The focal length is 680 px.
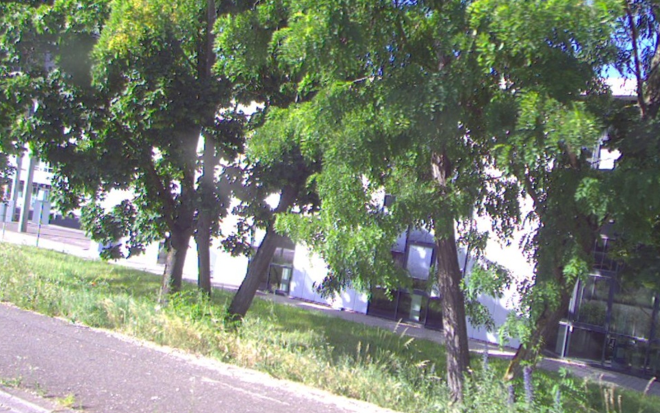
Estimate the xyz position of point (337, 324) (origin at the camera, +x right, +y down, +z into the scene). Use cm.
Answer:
(23, 342, 2006)

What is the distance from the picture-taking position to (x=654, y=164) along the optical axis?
5.73 meters

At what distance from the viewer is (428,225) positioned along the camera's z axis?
312 inches

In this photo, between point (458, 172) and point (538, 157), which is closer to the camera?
point (538, 157)

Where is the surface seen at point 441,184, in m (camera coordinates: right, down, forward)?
(1.39, -0.25, 8.28)

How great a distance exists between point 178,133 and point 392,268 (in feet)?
15.5

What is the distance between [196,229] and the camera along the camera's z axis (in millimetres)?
13519

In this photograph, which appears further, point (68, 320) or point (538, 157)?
point (68, 320)

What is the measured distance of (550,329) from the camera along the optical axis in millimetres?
7991

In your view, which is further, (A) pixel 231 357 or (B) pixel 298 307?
(B) pixel 298 307

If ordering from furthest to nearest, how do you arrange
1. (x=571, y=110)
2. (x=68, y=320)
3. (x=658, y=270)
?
(x=68, y=320) > (x=658, y=270) > (x=571, y=110)

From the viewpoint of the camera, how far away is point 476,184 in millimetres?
8143

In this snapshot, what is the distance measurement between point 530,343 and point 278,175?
450 cm

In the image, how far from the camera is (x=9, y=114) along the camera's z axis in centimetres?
1176

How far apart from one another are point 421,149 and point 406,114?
150cm

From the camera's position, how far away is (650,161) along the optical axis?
572cm

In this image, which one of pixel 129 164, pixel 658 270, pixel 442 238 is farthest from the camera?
pixel 129 164

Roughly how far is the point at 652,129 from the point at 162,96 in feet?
20.5

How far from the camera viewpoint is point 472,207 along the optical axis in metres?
7.86

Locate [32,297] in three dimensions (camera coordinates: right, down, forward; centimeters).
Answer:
(-434, 130, 1011)

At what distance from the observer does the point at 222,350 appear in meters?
8.12

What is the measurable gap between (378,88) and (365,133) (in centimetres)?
155

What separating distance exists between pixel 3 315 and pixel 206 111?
12.4ft
